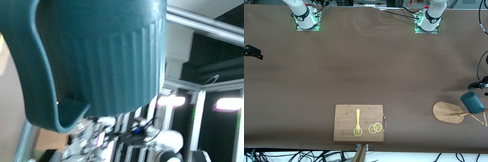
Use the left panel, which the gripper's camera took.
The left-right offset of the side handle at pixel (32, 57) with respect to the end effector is 4cm to the left.
